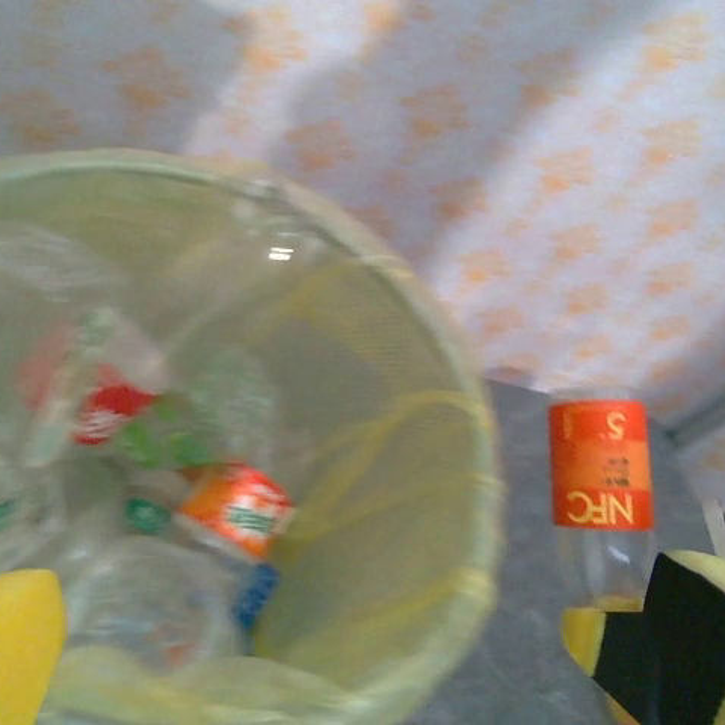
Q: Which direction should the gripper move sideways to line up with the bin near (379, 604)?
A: right
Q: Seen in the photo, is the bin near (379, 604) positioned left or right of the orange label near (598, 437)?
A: left
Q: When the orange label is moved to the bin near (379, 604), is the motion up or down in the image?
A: down
